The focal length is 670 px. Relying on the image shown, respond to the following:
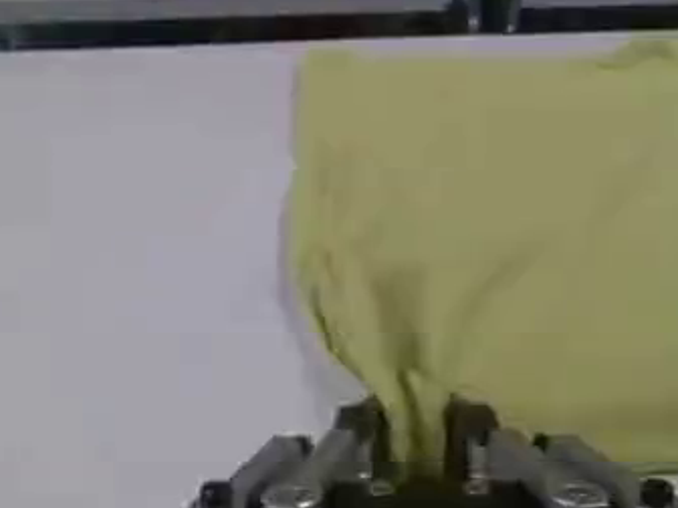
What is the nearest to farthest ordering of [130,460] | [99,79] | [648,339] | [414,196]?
1. [130,460]
2. [648,339]
3. [414,196]
4. [99,79]

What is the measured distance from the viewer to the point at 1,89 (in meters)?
0.520

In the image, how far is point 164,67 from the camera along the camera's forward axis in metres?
0.552

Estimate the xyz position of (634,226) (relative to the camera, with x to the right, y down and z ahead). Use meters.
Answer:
(0.144, -0.013, 0.315)

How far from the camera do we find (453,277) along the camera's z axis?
289mm

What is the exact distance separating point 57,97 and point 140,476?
36.8 centimetres

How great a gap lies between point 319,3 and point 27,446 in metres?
0.954

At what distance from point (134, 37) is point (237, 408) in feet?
3.944

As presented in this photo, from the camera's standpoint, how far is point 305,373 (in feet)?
0.835

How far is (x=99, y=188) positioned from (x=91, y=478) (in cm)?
20.7

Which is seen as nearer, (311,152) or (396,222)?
(396,222)

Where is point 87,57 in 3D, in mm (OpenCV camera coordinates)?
(-212, -167, 578)

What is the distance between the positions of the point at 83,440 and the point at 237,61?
39.6 cm

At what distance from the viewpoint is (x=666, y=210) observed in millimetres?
325

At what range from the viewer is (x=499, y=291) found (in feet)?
0.924

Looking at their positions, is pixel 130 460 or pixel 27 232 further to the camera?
pixel 27 232

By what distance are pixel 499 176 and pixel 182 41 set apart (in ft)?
3.620

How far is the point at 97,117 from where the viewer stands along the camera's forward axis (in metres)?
0.467

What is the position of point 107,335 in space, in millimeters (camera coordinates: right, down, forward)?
(-94, 33, 277)

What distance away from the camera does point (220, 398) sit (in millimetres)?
245

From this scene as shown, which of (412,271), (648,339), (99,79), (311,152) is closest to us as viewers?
(648,339)

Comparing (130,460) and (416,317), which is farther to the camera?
(416,317)

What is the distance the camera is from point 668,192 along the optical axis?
33.8 centimetres
